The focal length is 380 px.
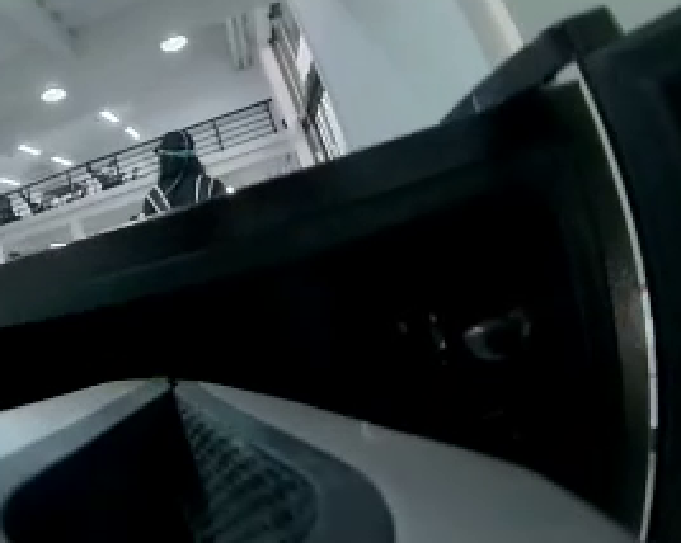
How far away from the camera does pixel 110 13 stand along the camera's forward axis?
198.2cm

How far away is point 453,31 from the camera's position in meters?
1.512

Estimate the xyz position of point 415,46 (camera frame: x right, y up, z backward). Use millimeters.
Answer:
(451, 1099, -1847)

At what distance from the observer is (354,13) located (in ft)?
7.449

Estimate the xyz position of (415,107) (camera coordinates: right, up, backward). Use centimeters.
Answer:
(46.1, 88.5, -213.8)

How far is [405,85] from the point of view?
2.126 m

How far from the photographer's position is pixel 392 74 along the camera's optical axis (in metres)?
2.213

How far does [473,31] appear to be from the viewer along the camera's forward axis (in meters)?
1.403

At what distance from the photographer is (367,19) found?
7.092 ft

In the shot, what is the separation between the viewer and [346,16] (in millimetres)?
2388

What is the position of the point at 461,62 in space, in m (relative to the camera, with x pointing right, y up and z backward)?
(0.567, 0.845, -1.572)

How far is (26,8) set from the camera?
1.362 m
